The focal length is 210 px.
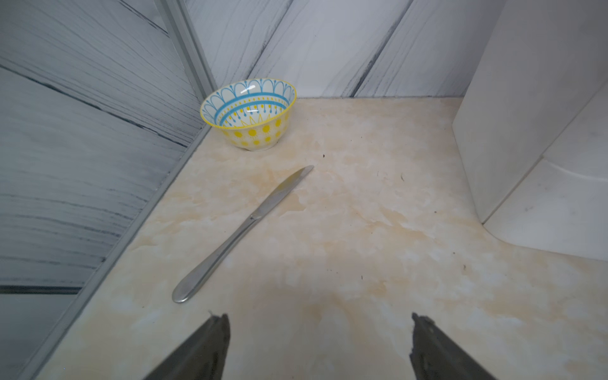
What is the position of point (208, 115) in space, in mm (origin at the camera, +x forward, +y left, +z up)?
(280, 135, 105)

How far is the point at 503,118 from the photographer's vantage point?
18.5cm

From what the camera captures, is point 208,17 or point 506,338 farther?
point 208,17

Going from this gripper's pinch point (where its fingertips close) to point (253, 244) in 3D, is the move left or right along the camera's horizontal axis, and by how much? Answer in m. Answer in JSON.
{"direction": "left", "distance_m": 0.055}

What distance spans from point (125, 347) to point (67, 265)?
150mm

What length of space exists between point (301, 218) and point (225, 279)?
87mm

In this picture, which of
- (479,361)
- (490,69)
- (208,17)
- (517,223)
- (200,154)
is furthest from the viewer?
(208,17)

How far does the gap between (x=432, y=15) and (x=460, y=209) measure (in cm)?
28.5

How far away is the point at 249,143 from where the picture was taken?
27.9 cm

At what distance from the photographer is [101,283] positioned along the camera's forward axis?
0.192 meters

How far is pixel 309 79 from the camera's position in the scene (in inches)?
15.51

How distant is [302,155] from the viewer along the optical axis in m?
0.283

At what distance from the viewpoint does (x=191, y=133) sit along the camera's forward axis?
39.3 cm

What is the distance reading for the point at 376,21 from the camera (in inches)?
12.87

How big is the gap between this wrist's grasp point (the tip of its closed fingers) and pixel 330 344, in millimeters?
74

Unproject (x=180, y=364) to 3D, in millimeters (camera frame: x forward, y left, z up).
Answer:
(64, 40, -46)

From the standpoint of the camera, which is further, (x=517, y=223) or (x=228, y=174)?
(x=228, y=174)

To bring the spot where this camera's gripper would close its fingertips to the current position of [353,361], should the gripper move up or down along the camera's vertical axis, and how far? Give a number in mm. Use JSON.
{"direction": "down", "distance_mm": 52}

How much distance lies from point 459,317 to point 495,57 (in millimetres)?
231

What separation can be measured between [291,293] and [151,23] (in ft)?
1.343

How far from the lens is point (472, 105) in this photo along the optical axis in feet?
0.813

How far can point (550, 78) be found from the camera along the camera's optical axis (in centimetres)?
14.0

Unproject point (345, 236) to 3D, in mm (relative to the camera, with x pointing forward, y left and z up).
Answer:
(205, -34, -32)

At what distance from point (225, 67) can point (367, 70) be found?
25.9 centimetres

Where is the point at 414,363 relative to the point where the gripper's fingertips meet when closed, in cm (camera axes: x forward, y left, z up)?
(-0.6, -4.3, -1.3)

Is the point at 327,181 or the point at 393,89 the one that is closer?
the point at 327,181

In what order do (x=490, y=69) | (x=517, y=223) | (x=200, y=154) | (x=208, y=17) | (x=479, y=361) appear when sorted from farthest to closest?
(x=208, y=17)
(x=200, y=154)
(x=490, y=69)
(x=517, y=223)
(x=479, y=361)
